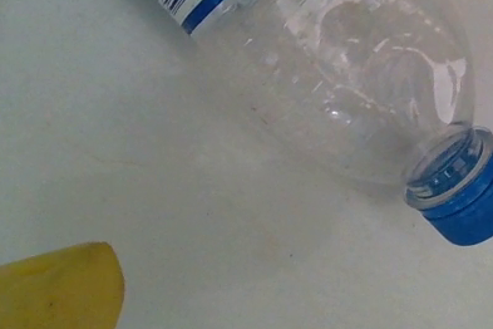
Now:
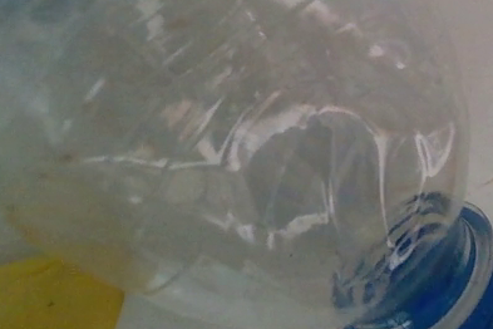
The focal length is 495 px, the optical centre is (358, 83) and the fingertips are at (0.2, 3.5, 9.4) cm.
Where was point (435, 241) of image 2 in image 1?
[458, 139]
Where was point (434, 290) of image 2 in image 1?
[456, 167]
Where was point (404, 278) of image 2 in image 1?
[437, 158]
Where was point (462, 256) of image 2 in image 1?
[474, 148]
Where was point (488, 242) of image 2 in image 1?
[490, 143]
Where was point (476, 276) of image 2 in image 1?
[481, 157]
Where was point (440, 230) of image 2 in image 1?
[461, 133]
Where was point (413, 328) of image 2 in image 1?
[446, 189]
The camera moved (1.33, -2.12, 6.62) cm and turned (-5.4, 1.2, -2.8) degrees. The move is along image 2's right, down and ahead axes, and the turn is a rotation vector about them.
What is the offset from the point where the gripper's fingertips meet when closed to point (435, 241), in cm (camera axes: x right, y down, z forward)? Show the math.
Same point in image 1: (458, 139)
Lens distortion: small
Corrected for the turn = (458, 139) rotated by (5.4, -1.2, 2.8) degrees = (445, 97)
Disparity in y = 97 - 241 = -144 px
Pixels from centre = 97 - 83 = 14 px
Depth = (focal length · move down - pixels from centre · move ahead) / disparity = (495 · (-2.12) - 14 · 6.62) / (-144) = (-1049.4 - 92.68) / (-144) = -1142.08 / (-144) = 7.9 cm
Right of the camera = (x - centre x) · depth / focal length = (435 - 358) · 7.9 / 495 = 1.2 cm
Down from the camera = (y - centre y) · depth / focal length = (241 - 83) · 7.9 / 495 = 2.5 cm
From the fingertips = (right, down, depth) - fingertips = (1.2, 2.5, 7.9) - (0.2, 3.5, 9.4) = (1.0, -1.0, -1.5) cm
Is that point where the fingertips would close? maybe
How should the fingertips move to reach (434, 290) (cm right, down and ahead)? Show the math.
Same point in image 1: (456, 167)
Lens distortion: small
Corrected for the turn = (456, 167) rotated by (5.4, -1.2, 2.8) degrees = (441, 124)
Disparity in y = 124 - 290 = -166 px
Pixels from centre = 124 - 83 = 41 px
Depth = (focal length · move down - pixels from centre · move ahead) / disparity = (495 · (-2.12) - 41 · 6.62) / (-166) = (-1049.4 - 271.42) / (-166) = -1320.82 / (-166) = 8.0 cm
Right of the camera = (x - centre x) · depth / focal length = (434 - 358) · 8.0 / 495 = 1.2 cm
Down from the camera = (y - centre y) · depth / focal length = (290 - 83) · 8.0 / 495 = 3.3 cm
From the fingertips = (right, down, depth) - fingertips = (1.2, 3.3, 8.0) - (0.2, 3.5, 9.4) = (1.0, -0.2, -1.4) cm
Is that point where the fingertips would close? yes
